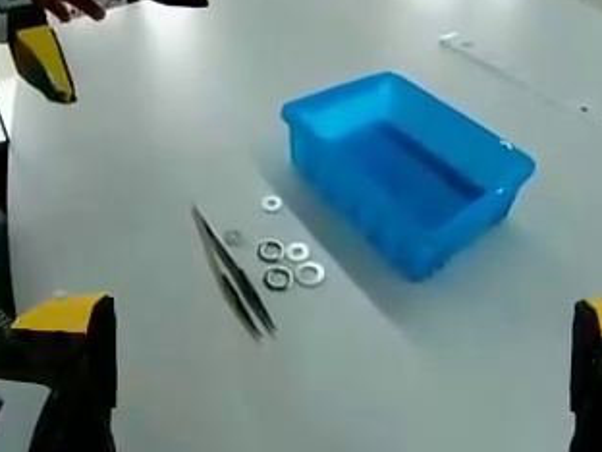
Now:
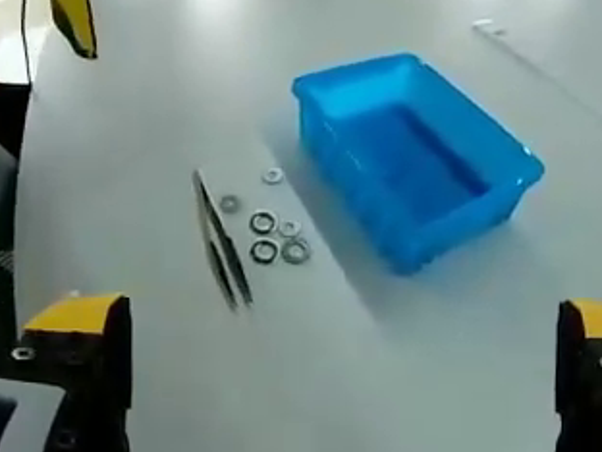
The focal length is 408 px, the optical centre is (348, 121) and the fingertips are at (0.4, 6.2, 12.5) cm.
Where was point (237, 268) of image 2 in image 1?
[254, 298]
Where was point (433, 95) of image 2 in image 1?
[417, 109]
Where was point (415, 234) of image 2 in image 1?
[426, 242]
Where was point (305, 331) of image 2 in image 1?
[331, 350]
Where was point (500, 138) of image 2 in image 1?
[490, 142]
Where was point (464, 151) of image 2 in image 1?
[454, 159]
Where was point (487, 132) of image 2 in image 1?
[476, 138]
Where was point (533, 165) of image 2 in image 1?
[524, 163]
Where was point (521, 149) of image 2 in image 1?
[512, 150]
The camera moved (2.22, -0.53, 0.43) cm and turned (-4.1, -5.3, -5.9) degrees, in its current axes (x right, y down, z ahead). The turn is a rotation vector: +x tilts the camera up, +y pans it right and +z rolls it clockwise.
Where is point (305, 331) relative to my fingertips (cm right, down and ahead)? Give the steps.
Same point in image 1: (331, 350)
Lens distortion: significant, but it mostly cancels in the depth
Without the rotation = (331, 350) rotated by (4.1, 5.3, 5.9) degrees = (348, 312)
Parallax in x = 348 - 305 = 43 px
Pixels from centre = 348 - 348 = 0 px
Depth = (focal length * move right - pixels from centre * move ahead) / parallax = (408 * 2.22 - 0 * 0.43) / 43 = (905.76 - 0) / 43 = 905.76 / 43 = 21.1 cm
Right of the camera ~ -2.4 cm
Down from the camera ~ 12.0 cm
From the fingertips = (right, down, depth) - fingertips = (-2.4, 12.0, 21.1) - (0.4, 6.2, 12.5) = (-2.8, 5.8, 8.6) cm
Would closing now pinch that exact spot? no
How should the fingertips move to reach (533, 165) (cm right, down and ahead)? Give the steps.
Same point in image 1: (524, 163)
Lens distortion: significant, but it mostly cancels in the depth
Without the rotation = (524, 163) rotated by (4.1, 5.3, 5.9) degrees = (565, 155)
Parallax in x = 565 - 533 = 32 px
Pixels from centre = 565 - 348 = 217 px
Depth = (focal length * move right - pixels from centre * move ahead) / parallax = (408 * 2.22 - 217 * 0.43) / 32 = (905.76 - 93.31) / 32 = 812.45 / 32 = 25.4 cm
Right of the camera ~ 12.5 cm
Down from the camera ~ 3.0 cm
From the fingertips = (right, down, depth) - fingertips = (12.5, 3.0, 25.4) - (0.4, 6.2, 12.5) = (12.1, -3.2, 12.9) cm
Would closing now pinch that exact spot? no
